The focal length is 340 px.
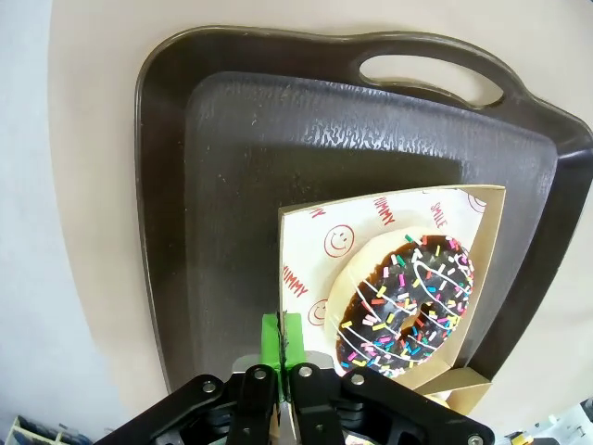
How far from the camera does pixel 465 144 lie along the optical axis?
0.183 m

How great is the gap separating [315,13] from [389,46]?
1.72 inches

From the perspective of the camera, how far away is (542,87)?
0.170m

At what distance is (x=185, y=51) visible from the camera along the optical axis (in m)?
0.137

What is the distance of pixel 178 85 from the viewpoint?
0.493ft

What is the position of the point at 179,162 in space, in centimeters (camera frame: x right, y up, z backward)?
(-6.0, 3.6, -17.3)

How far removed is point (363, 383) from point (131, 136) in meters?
0.164

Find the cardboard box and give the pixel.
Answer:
(306, 277)

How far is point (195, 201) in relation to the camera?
0.186m

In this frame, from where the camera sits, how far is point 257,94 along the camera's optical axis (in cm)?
16.3

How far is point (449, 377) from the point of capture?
0.868 feet

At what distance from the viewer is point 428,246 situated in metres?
0.166

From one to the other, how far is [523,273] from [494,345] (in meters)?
0.075

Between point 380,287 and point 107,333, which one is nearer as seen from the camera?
point 380,287

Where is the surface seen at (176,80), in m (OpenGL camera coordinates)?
(-0.056, 0.073, -0.148)

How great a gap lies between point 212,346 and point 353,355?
0.380ft

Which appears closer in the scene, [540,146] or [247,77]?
[247,77]
